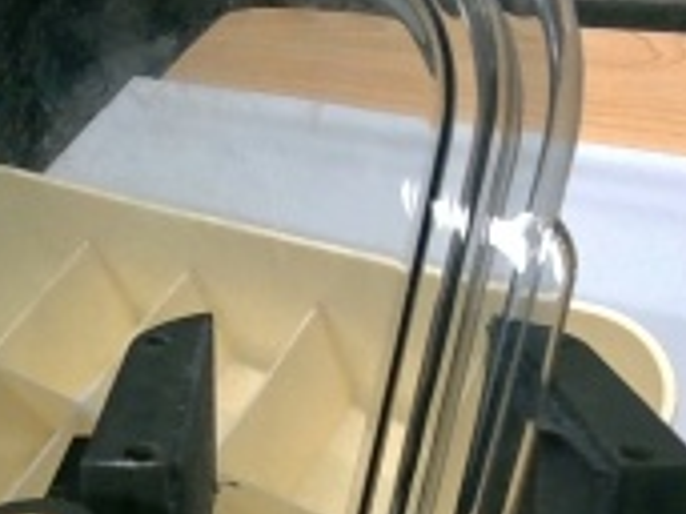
Estimate the true distance between the spot at column 631, row 335 and the spot at column 655, row 126.
204 millimetres

From the camera's point of view, which is nearer: the spot at column 655, row 126 or the spot at column 535, row 367?
The spot at column 535, row 367

How far away from the viewer does the spot at column 631, row 335 sit?
200 millimetres

Depth of the spot at column 511, row 419 from the viewer?
84 millimetres

Camera distance of the spot at column 451, row 375?
83 millimetres

Which is farther away in this picture, the spot at column 647, row 126 or the spot at column 106, row 459?
The spot at column 647, row 126

